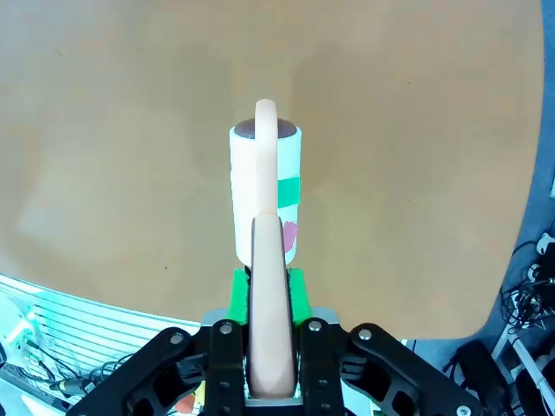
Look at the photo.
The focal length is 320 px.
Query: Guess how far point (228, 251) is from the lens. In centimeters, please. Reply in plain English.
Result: Point (228, 251) has a depth from the camera of 38.1 cm.
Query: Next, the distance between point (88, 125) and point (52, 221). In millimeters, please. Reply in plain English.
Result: Point (88, 125) and point (52, 221) are 166 mm apart.
